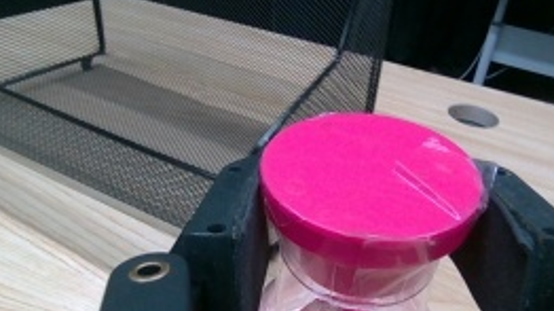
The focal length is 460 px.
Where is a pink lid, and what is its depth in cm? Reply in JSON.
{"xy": [371, 185], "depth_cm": 7.3}
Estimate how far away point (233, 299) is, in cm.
7.1
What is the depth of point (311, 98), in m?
0.240
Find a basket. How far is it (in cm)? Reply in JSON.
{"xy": [98, 79], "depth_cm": 43.5}
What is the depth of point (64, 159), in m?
0.290
